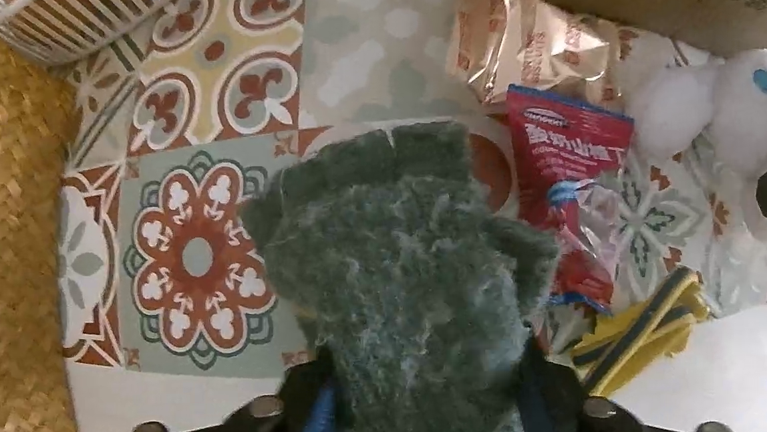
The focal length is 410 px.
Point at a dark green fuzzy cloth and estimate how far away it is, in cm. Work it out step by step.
Location: (393, 259)
Edge pixels: (330, 350), (555, 262)
Apparent span = √((555 - 330)² + (350 - 262)²) = 242 px
Actual span ≈ 6.6 cm
Depth = focal length × actual span / apparent span = 410 × 6.6 / 242 = 11.2 cm
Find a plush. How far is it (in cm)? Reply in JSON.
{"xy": [763, 108], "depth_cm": 11.4}
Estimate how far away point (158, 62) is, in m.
0.17
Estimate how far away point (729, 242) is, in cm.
16.1
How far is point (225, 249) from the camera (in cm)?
15.1
